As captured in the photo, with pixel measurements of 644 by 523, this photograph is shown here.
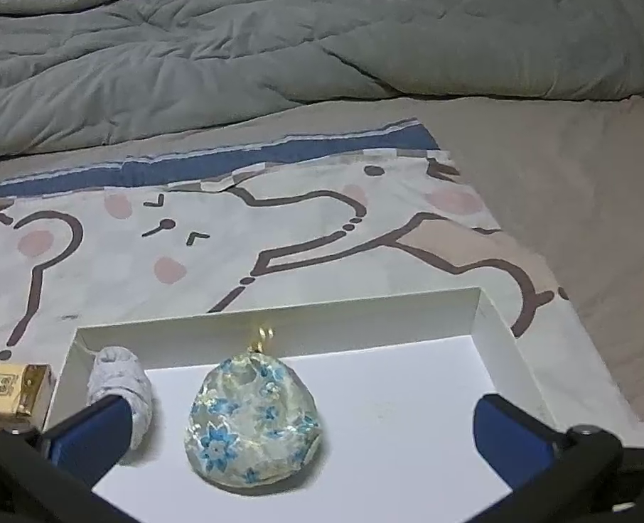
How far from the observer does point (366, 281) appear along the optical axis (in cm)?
47.5

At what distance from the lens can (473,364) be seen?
1.298 ft

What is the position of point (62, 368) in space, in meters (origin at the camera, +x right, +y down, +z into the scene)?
(-0.181, 0.075, 0.332)

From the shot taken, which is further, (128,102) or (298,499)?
(128,102)

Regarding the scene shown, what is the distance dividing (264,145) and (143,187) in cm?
18.5

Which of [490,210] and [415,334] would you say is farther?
[490,210]

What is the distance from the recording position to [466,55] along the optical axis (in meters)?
0.815

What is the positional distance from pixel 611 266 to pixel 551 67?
485 mm

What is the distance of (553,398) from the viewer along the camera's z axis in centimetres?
35.1

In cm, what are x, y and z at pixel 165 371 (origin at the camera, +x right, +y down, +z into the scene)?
(-12.0, 8.5, 38.9)

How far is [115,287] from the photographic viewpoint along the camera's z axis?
18.59 inches

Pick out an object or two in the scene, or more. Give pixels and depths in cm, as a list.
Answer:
- white open box (282,319): 38.7 cm
- yellow pack (5,394): 33.8 cm
- blue-flowered pouch (254,429): 31.9 cm

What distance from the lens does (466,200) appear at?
56.6 cm

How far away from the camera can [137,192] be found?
583 millimetres

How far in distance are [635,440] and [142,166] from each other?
0.626 m

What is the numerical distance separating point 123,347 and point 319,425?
0.512 ft

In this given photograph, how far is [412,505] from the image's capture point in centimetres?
30.4

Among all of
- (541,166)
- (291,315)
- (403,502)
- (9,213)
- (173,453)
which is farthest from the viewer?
(541,166)
